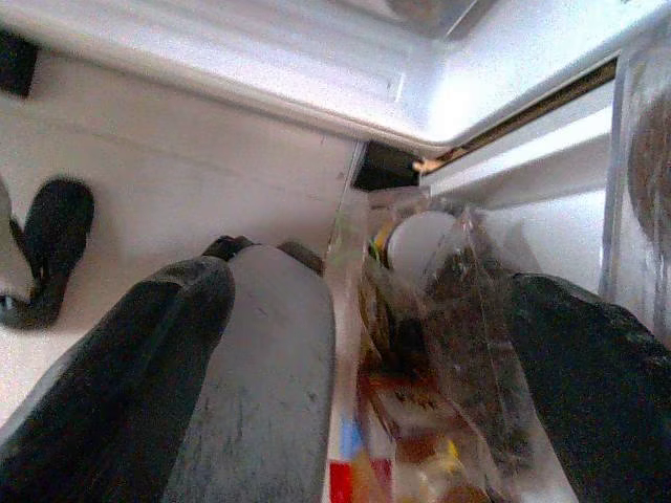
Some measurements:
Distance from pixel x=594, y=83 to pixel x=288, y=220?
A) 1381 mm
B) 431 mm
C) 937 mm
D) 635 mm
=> B)
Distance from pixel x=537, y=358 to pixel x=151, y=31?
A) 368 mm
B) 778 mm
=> A)
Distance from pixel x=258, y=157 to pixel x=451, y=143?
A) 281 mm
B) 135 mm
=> A)
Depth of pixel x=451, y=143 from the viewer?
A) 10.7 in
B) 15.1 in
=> B)
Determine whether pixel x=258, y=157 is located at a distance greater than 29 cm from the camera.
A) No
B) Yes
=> B)
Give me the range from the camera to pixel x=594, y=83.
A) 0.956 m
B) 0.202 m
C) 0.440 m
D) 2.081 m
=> B)
